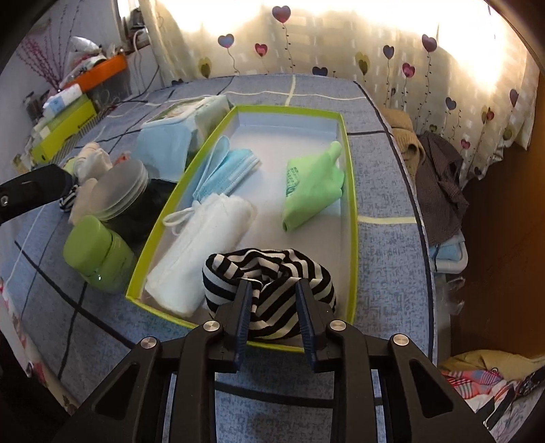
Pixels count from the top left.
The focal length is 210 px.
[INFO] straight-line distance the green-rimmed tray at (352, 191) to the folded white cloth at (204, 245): 12.5 centimetres
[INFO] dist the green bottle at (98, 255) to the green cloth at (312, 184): 18.8 centimetres
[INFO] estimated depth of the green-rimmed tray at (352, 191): 16.4 centimetres
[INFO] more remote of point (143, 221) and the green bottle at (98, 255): point (143, 221)
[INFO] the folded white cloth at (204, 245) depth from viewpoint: 14.7 centimetres
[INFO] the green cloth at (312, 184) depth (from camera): 17.5 centimetres
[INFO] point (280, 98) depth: 35.1 centimetres
